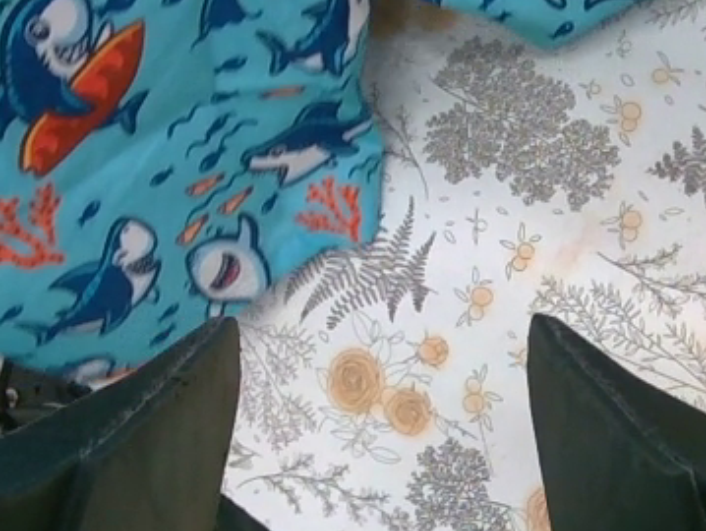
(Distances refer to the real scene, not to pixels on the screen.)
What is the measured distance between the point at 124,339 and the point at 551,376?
1.166 ft

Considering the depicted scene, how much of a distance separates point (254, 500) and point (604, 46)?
35.7 centimetres

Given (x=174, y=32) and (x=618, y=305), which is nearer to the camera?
(x=174, y=32)

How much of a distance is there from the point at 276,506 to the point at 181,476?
417 millimetres

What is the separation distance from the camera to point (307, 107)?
1.391 ft

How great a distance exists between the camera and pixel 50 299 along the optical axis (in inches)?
15.61

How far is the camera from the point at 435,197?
46.9cm

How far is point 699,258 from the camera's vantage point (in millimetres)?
388

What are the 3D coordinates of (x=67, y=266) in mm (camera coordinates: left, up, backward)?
(142, 0, -393)

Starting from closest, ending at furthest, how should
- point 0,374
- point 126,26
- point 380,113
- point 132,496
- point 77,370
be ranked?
point 132,496 → point 126,26 → point 77,370 → point 380,113 → point 0,374

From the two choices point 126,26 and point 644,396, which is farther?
point 126,26

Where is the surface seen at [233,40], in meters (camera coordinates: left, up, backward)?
(0.058, 0.110, -0.374)

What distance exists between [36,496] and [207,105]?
0.345 metres

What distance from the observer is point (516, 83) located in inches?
17.67

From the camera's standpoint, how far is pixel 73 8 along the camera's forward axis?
317 mm

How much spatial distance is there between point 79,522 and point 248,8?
325 millimetres

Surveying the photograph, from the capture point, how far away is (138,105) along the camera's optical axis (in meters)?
0.368

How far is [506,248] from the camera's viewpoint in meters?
0.443

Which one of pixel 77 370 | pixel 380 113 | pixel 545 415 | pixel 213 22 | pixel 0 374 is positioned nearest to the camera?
pixel 545 415

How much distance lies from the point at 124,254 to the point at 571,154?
250 mm

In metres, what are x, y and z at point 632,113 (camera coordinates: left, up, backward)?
(-0.153, 0.083, -0.412)

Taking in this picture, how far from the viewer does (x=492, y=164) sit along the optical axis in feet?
1.483

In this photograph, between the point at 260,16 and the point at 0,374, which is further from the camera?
the point at 0,374
